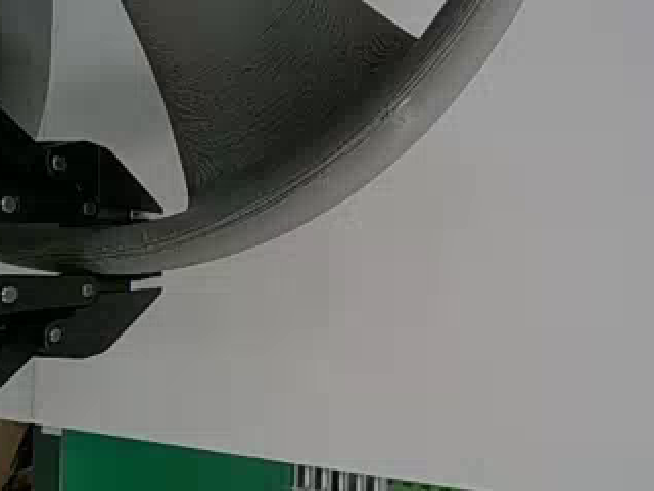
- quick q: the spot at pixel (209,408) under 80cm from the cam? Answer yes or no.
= yes
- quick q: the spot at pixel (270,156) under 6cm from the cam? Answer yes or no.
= no
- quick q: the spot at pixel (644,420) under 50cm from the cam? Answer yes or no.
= yes
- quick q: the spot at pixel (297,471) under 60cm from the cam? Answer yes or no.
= no
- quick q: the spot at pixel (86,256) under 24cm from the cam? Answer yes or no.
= yes
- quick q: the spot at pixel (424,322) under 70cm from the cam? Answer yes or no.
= yes
